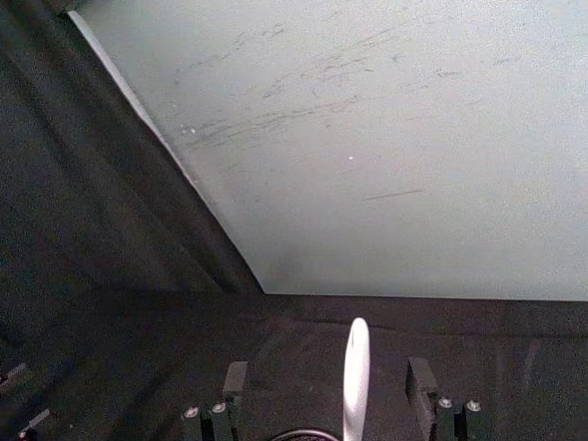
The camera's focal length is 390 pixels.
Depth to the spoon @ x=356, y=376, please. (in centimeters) 16.6 cm
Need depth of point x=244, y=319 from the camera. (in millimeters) 525 mm
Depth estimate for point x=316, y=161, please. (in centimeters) 75.0 cm
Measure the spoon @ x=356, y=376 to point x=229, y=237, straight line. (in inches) 34.1 in
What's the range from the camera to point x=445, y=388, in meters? 0.328 m
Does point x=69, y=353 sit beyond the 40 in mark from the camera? Nope
